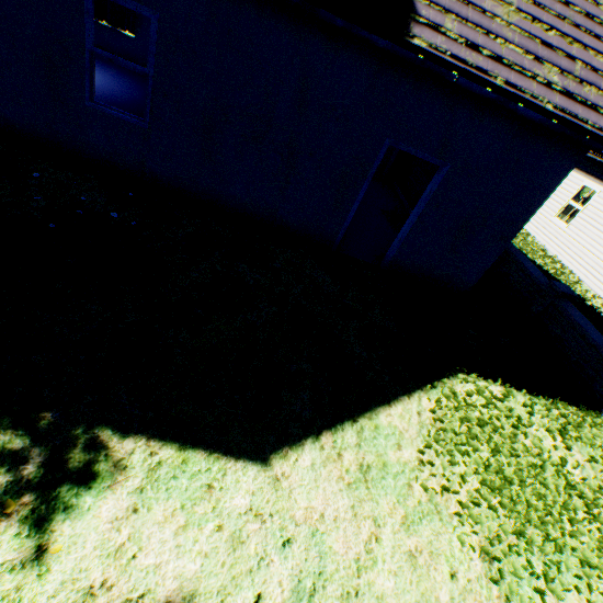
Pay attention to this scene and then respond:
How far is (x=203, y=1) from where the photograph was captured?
5.16m

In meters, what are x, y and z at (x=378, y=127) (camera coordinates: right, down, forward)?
(1.26, -2.86, 6.08)

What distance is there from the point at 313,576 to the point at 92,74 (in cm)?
740

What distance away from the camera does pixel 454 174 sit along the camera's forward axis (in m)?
6.52

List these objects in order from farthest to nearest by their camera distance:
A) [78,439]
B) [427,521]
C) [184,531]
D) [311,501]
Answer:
[427,521]
[311,501]
[78,439]
[184,531]

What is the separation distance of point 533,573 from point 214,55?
7.63m

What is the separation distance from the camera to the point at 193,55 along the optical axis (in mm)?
5509

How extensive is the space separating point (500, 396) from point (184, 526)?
16.5 feet

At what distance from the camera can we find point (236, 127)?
6083mm

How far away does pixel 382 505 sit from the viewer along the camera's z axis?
3.36m

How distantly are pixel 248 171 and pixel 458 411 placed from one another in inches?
207

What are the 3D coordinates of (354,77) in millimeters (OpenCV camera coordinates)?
(796, -3436, 5681)

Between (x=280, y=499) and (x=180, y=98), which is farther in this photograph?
(x=180, y=98)

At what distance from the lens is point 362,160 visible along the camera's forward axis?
20.9ft

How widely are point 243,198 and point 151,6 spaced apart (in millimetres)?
2979

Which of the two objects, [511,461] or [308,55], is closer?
[511,461]

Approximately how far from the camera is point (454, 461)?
412 cm

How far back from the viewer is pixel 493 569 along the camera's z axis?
330 cm

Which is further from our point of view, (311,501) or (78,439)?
(311,501)

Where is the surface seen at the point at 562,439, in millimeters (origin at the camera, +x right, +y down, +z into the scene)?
(3867, 2064, 5328)

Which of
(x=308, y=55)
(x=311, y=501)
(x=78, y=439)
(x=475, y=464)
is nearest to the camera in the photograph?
(x=78, y=439)

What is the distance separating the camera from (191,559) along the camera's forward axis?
7.98 feet

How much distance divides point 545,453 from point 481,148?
488cm
